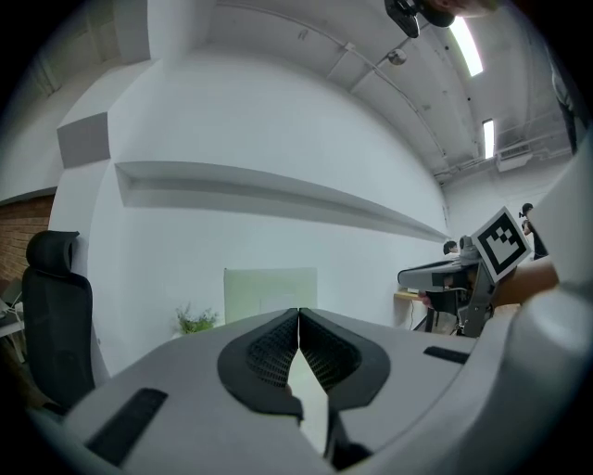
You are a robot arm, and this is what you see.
Q: Depth-wise, pixel (x=321, y=275) or pixel (x=370, y=129): which comes first?
1) pixel (x=321, y=275) 2) pixel (x=370, y=129)
A: 1
Q: Depth-wise, pixel (x=229, y=176) or pixel (x=325, y=225): which comes first?
1) pixel (x=229, y=176) 2) pixel (x=325, y=225)
A: 1
Q: Depth-wise, pixel (x=408, y=173) or pixel (x=296, y=222): which comes first?
1) pixel (x=296, y=222) 2) pixel (x=408, y=173)
A: 1
Q: Depth estimate for pixel (x=221, y=242), please.
1) 0.61 meters 2) 0.96 meters
A: 1
Q: How far does pixel (x=370, y=129) sit from pixel (x=221, y=242)?
1) 1.62 meters 2) 1.05 meters
A: 1
Q: If you measured straight from pixel (x=408, y=173) to pixel (x=321, y=275) with a ruler, what would you get?
1) 2.45 meters 2) 1.64 meters
A: 2
Q: Tell me the distance between pixel (x=325, y=225) and pixel (x=296, y=222).
1) 0.21 meters 2) 0.14 meters 3) 0.09 meters 4) 0.06 meters
A: 1
